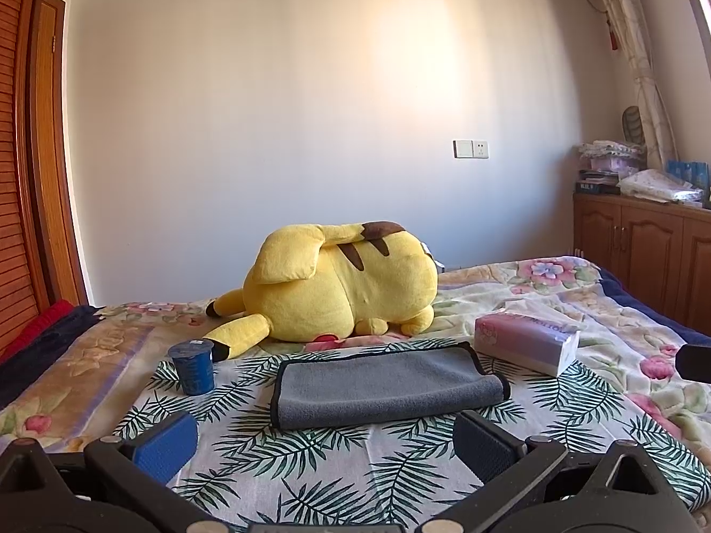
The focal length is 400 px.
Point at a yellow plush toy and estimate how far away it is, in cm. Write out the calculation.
Position in the image: (340, 286)
Opposite edges: (315, 225), (329, 338)
Size in pixels = √((329 - 315)² + (338 - 225)²) = 114 px
True size ≈ 21.3 cm
Distance from the camera = focal length · true size / size in pixels = 400 · 21.3 / 114 = 74.7 cm
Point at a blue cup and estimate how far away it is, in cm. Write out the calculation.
Position in the image: (193, 367)
Opposite edges: (190, 340), (191, 396)
Size in pixels = √((191 - 190)² + (396 - 340)²) = 56 px
True size ≈ 7.7 cm
Distance from the camera = focal length · true size / size in pixels = 400 · 7.7 / 56 = 55.0 cm
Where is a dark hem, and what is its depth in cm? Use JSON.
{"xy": [274, 404], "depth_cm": 45.1}
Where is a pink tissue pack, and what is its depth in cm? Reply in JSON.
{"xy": [527, 342], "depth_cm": 50.9}
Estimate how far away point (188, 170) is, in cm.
155.7
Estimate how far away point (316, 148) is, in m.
1.557
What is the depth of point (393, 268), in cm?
72.0
